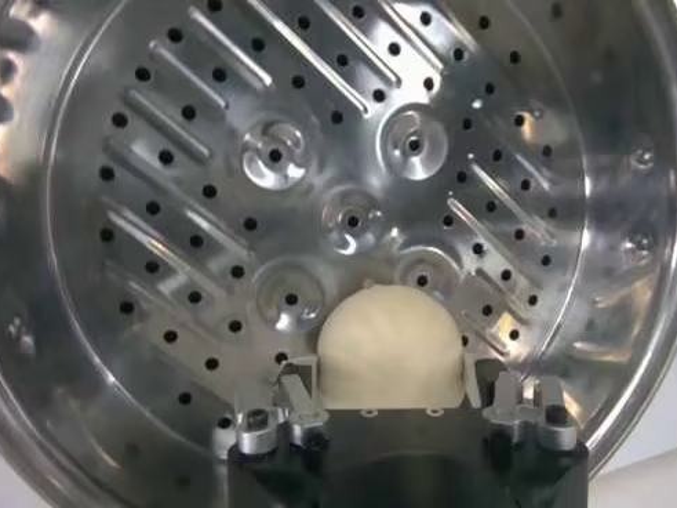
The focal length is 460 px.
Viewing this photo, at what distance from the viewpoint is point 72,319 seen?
0.22 m

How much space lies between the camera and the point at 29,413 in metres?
0.16

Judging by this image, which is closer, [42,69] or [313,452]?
[313,452]

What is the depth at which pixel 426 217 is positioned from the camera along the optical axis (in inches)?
9.78

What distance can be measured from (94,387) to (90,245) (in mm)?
65

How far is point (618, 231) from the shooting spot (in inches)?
9.43

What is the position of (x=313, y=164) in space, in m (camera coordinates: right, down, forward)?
(-0.012, -0.045, 0.233)

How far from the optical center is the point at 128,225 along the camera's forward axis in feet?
0.72

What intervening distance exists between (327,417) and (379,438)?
0.066 ft

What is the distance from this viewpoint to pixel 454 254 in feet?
0.83

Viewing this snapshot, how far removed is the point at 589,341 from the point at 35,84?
29.1 centimetres

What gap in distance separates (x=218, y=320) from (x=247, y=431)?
9.7 cm

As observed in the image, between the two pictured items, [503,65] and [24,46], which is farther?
[503,65]

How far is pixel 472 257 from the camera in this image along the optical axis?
0.26 meters

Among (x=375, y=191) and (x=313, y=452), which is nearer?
(x=313, y=452)

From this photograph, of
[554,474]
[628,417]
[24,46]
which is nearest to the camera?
[554,474]

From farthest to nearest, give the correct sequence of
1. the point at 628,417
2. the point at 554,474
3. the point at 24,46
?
the point at 628,417 > the point at 24,46 > the point at 554,474

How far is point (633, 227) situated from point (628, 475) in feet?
1.29

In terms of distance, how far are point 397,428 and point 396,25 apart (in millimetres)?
192

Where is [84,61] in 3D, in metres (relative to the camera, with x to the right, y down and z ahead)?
(-0.108, -0.082, 0.202)

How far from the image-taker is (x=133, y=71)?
211 millimetres

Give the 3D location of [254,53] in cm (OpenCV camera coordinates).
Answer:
(-4.0, -9.5, 22.1)

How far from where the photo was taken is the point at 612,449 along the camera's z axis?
0.717 ft
